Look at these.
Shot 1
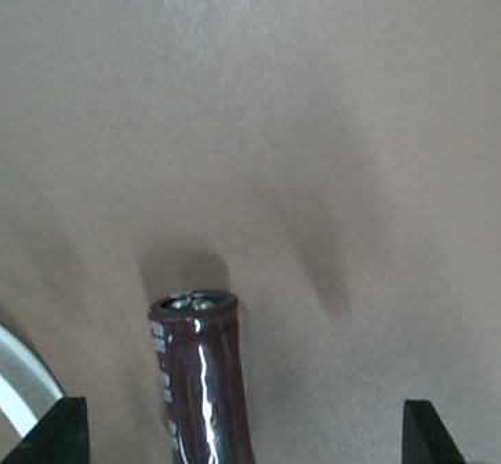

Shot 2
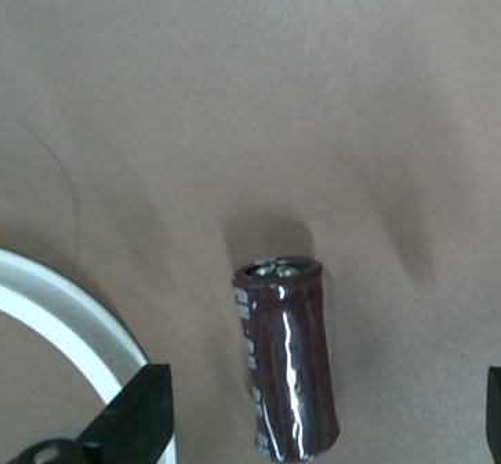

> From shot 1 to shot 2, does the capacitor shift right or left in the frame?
right
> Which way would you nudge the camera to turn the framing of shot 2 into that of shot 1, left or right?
right
